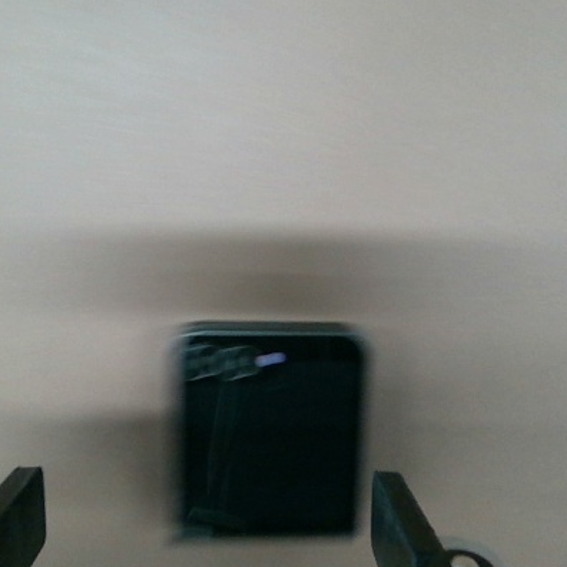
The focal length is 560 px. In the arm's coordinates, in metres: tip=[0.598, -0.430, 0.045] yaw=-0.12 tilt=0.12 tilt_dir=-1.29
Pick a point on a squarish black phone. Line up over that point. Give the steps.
Squarish black phone: pixel (272, 427)
Where the gripper would land: (211, 440)
Gap right in the picture ≈ 0.022 m
Gap up in the picture ≈ 0.004 m
Picture right, in the arm's axes = (cos(yaw), sin(yaw)) = (cos(-0.12), sin(-0.12)) = (0.993, -0.120)
Picture up, in the arm's axes = (-sin(yaw), cos(yaw)) = (0.120, 0.993)
Move = gap right · picture right + gap up · picture up = 0.022 · (0.993, -0.120) + 0.004 · (0.120, 0.993) = (0.022, 0.001) m
Goal = tip + move = (0.598, -0.430) + (0.022, 0.001) = (0.620, -0.429) m
Distance to move = √(0.022² + 0.001²) = 0.022 m
Lined up already (within 0.02 m)? 0.022 ≥ 0.02, so no
